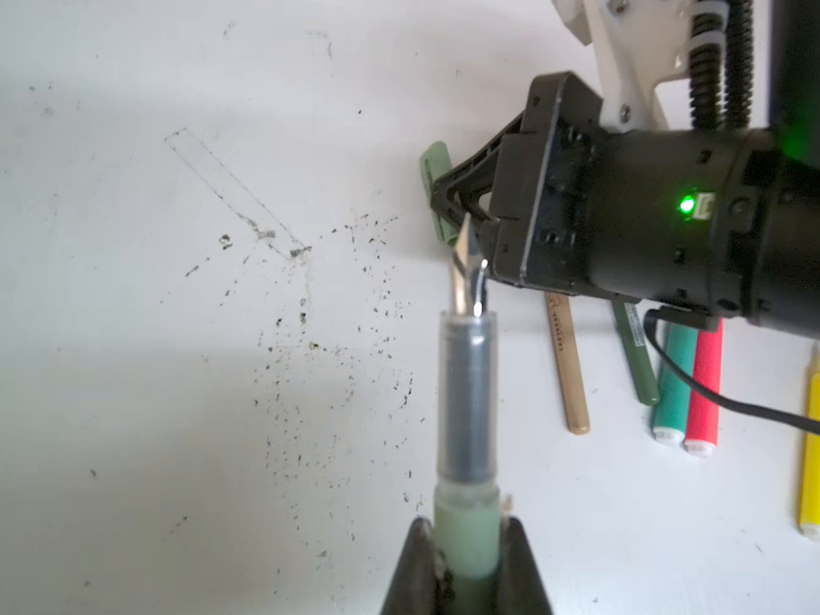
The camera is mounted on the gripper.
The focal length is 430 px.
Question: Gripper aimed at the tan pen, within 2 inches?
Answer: no

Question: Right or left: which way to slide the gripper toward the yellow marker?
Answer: right

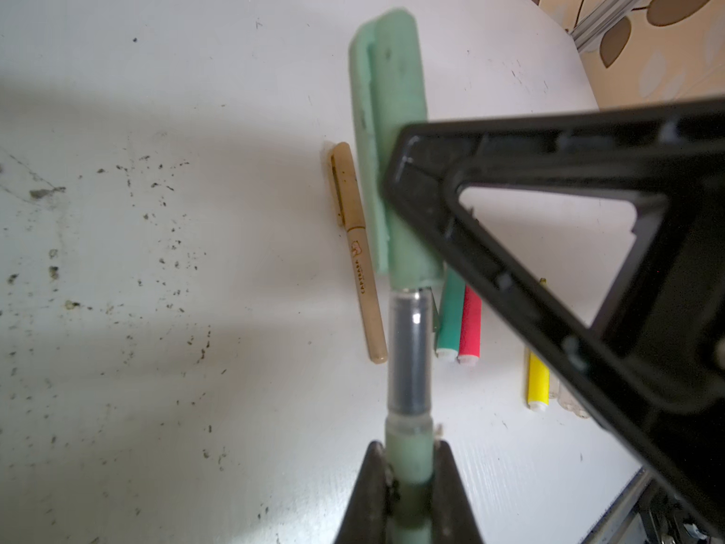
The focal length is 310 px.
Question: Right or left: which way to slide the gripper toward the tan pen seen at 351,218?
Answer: left

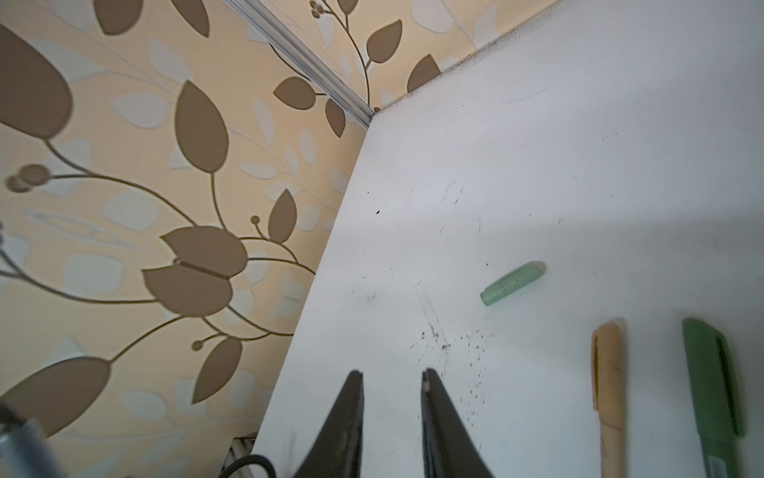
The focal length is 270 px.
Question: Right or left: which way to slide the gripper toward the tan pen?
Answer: right

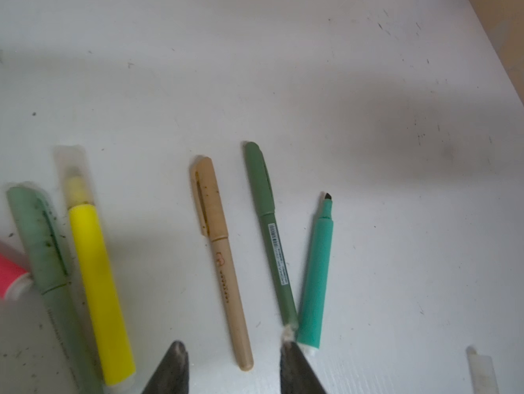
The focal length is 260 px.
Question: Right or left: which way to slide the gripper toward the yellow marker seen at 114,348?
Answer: left

